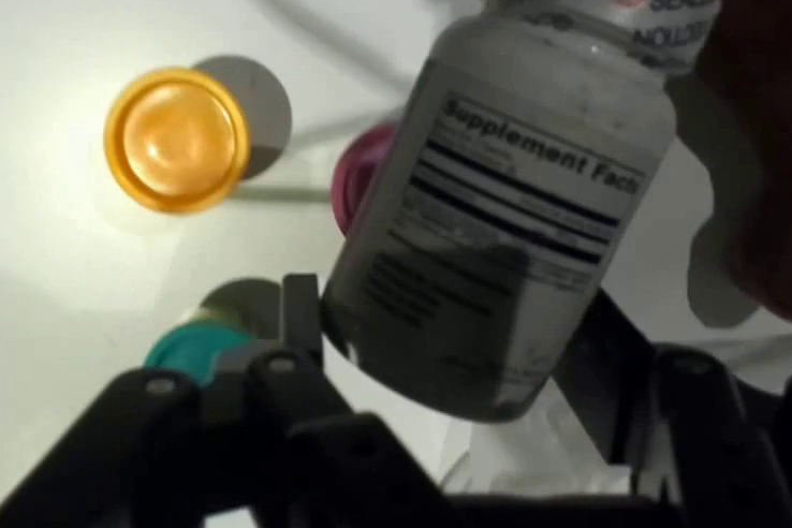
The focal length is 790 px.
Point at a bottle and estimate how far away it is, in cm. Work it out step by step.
Position in the image: (532, 138)
Edges: (405, 113), (626, 224)
Span in pixels = sqrt((626 - 405)**2 + (224 - 113)**2) = 247 px
True span ~ 3.8 cm
Depth = focal length * true span / span in pixels = 790 * 3.8 / 247 = 12.2 cm
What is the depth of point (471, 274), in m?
0.121
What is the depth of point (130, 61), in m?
0.320
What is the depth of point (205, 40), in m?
0.319
